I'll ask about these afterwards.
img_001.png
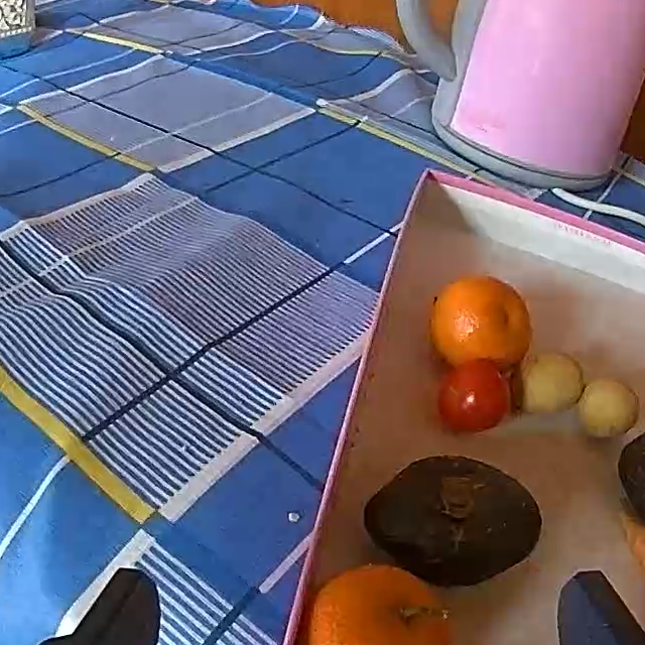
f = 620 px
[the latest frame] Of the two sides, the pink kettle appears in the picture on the right.
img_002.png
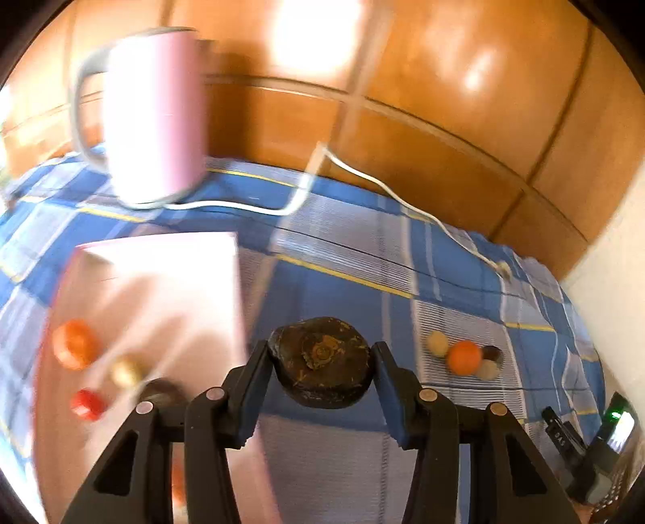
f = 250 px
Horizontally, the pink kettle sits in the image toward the left.
